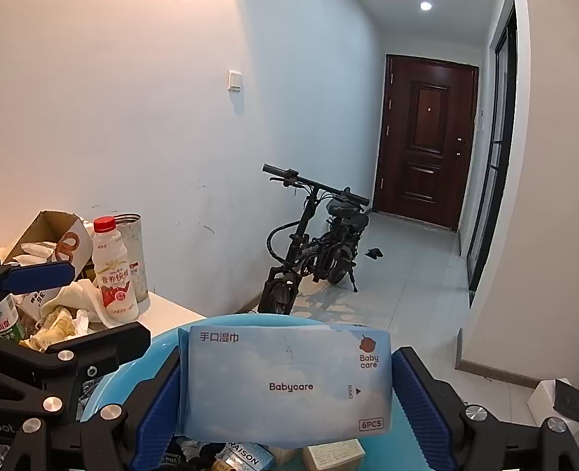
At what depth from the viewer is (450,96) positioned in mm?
3056

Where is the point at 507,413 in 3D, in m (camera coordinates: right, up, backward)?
(1.049, -0.812, -0.991)

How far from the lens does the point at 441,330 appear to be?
1.665 metres

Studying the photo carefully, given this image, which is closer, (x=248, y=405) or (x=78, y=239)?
(x=248, y=405)

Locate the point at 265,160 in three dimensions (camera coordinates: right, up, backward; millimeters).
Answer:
(-129, 406, -1613)

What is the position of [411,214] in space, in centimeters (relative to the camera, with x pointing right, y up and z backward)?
(155.5, 29.2, -371.1)

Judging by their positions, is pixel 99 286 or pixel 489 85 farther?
pixel 489 85

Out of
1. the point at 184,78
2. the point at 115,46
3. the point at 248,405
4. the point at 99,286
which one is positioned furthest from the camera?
the point at 184,78

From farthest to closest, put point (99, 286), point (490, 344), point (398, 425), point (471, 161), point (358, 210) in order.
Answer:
1. point (471, 161)
2. point (358, 210)
3. point (490, 344)
4. point (99, 286)
5. point (398, 425)

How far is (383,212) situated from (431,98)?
1632 mm

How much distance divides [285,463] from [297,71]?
1873mm

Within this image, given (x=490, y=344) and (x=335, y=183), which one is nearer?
(x=490, y=344)

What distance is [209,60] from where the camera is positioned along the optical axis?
3.526ft

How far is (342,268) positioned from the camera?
6.214ft

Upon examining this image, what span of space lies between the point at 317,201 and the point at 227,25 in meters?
0.898

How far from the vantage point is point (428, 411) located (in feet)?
0.239

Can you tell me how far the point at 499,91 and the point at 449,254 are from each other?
5.628ft

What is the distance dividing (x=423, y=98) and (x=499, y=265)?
9.439 ft

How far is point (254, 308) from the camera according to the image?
5.984 ft

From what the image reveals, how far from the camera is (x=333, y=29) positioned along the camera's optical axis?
6.304 feet

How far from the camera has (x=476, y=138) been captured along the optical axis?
113.75 inches

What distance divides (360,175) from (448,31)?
81.26 inches

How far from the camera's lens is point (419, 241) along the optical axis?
10.150ft
